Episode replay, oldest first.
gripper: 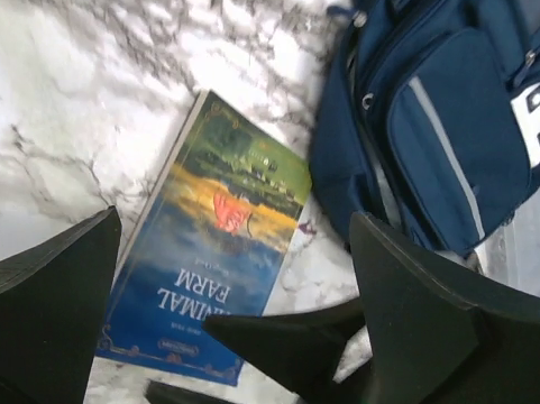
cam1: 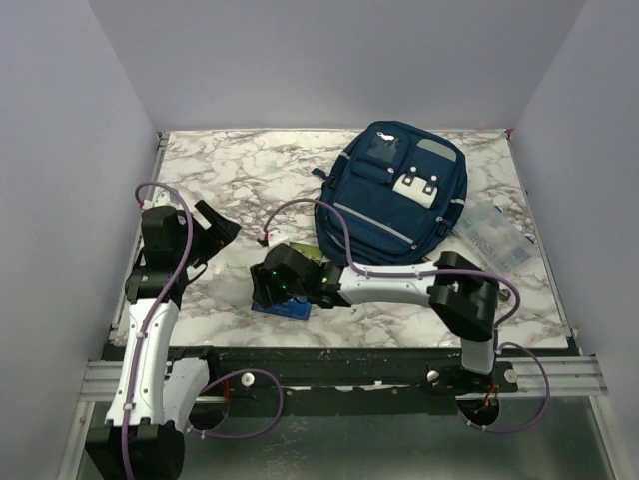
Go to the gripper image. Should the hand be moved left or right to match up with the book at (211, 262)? left
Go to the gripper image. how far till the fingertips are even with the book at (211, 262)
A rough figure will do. 9 cm
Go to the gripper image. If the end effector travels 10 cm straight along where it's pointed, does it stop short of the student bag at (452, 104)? yep
